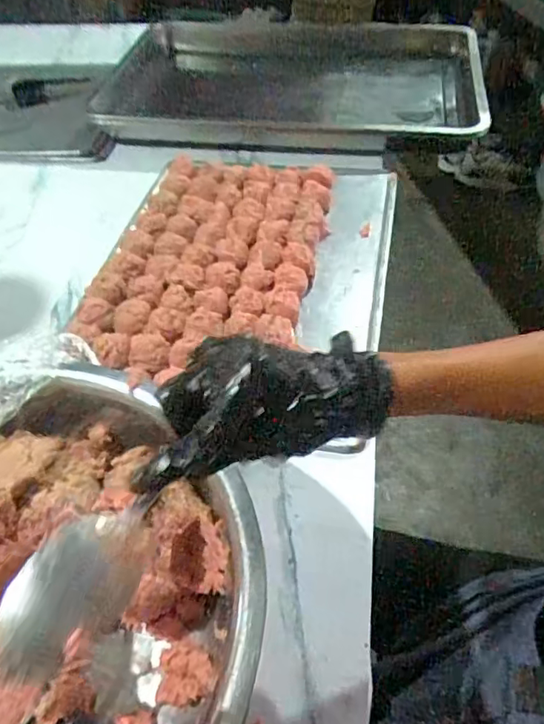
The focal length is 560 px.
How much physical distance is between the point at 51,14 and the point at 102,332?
1.349 metres

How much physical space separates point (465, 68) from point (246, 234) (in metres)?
0.742

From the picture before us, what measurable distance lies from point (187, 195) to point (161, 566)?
1.655 feet

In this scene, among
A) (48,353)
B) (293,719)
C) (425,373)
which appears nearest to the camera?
(425,373)

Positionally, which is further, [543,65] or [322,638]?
[543,65]

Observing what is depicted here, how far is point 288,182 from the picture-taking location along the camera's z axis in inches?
28.27

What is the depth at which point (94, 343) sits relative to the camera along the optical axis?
56.5cm

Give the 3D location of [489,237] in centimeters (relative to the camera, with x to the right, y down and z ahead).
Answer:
(53.0, -30.4, 137.4)

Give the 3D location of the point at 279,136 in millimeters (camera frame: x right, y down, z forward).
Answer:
(11, -317, 792)

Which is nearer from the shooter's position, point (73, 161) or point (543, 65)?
point (73, 161)

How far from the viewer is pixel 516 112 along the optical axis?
160.4cm

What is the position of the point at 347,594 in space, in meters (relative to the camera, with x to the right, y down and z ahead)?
(0.056, 0.171, 0.414)

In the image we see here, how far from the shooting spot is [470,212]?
1321mm

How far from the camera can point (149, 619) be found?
0.390m

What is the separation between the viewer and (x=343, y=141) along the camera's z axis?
2.539 ft

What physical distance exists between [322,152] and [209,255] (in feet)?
0.876

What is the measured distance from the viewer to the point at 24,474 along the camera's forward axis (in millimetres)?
368

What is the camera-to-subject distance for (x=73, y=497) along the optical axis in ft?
1.232

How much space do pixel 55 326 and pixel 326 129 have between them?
0.447 metres

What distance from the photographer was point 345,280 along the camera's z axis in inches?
25.22

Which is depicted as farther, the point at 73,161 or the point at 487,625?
the point at 73,161

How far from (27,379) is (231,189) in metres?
0.394

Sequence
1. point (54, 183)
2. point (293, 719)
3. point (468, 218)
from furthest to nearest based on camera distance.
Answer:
point (468, 218) > point (54, 183) > point (293, 719)
